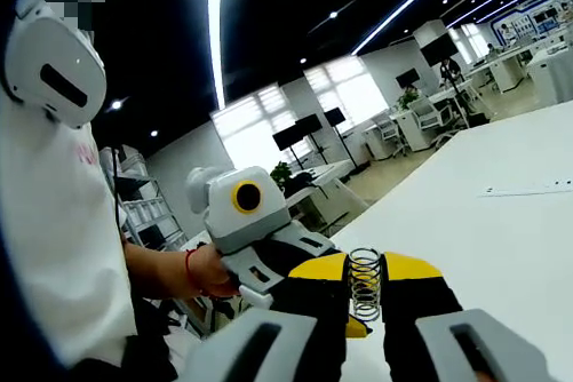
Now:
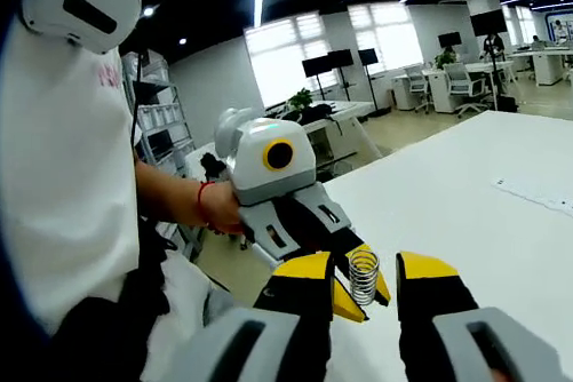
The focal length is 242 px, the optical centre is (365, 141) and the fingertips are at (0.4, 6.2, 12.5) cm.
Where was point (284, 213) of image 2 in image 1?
[264, 253]
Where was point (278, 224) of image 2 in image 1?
[260, 264]
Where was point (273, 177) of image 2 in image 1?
[248, 220]
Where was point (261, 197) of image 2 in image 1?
[241, 243]
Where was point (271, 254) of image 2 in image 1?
[257, 290]
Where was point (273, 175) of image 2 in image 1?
[248, 218]
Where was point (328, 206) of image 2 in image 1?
[309, 236]
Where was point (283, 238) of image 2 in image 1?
[266, 274]
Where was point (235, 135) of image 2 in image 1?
[205, 189]
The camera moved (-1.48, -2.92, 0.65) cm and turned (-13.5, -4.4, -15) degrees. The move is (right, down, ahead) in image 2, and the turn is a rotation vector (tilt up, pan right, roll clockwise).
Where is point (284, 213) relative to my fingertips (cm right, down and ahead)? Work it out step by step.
Match in image 1: (264, 253)
Lens distortion: too large to triangulate
Estimated depth ~ 21.0 cm
Right of the camera ~ -7.6 cm
Down from the camera ~ 6.7 cm
Offset = (right, down, depth) - fingertips = (-7.6, 6.7, 21.0) - (0.4, 6.2, 12.5) = (-8.0, 0.5, 8.5) cm
Would the fingertips close on that exact spot? no
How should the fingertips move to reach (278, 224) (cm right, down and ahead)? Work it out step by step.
Match in image 1: (260, 264)
Lens distortion: too large to triangulate
Estimated depth ~ 17.6 cm
Right of the camera ~ -7.0 cm
Down from the camera ~ 6.6 cm
Offset = (right, down, depth) - fingertips = (-7.0, 6.6, 17.6) - (0.4, 6.2, 12.5) = (-7.4, 0.4, 5.1) cm
Would the fingertips close on that exact spot? no
